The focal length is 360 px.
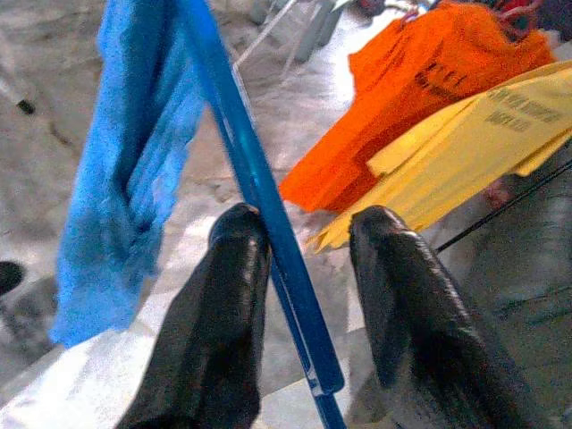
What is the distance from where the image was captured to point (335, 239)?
3.265 feet

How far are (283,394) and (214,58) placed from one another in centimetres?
89.8

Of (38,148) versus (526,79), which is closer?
(526,79)

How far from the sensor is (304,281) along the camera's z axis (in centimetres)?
9.6

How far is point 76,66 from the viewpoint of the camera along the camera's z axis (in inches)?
40.73

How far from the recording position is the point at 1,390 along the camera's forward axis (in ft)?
2.16

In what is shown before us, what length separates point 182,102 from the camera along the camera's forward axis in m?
0.15

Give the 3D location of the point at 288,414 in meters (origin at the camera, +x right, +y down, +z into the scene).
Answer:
(0.004, 0.481, 0.838)

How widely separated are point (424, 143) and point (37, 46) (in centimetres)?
107.0

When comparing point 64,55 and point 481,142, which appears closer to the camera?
point 481,142

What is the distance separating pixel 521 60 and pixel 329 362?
2.340 feet

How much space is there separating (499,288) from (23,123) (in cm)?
127.8

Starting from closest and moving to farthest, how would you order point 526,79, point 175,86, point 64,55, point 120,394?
1. point 175,86
2. point 526,79
3. point 120,394
4. point 64,55

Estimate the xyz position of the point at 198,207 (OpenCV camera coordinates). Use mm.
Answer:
(-240, -2, 989)

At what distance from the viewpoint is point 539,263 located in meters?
0.91

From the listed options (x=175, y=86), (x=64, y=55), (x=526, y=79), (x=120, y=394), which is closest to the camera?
(x=175, y=86)

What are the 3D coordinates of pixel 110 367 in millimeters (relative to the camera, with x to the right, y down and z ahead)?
(-364, 329, 741)

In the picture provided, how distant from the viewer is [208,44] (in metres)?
0.10

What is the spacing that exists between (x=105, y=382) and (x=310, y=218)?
690 millimetres

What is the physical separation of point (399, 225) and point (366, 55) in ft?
2.06

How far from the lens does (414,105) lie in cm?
68.5

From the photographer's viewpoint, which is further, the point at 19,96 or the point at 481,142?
the point at 19,96

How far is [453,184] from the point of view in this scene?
2.566 ft
